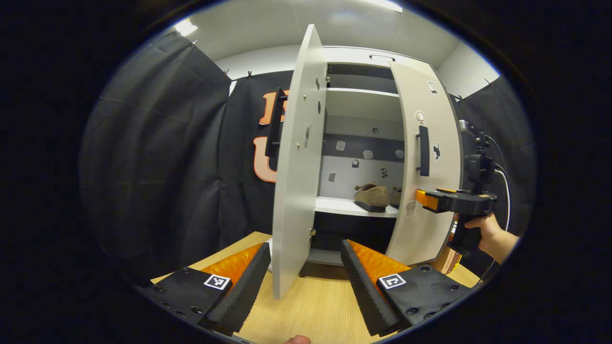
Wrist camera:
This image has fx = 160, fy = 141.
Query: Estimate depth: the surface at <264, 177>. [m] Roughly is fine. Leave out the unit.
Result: 1.01
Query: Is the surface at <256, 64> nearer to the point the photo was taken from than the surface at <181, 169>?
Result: No
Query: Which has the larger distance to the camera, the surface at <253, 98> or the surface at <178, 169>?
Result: surface at <253, 98>
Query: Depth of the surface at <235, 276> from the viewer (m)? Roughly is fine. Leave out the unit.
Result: 0.08
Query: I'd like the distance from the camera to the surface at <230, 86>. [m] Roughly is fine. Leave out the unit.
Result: 0.97
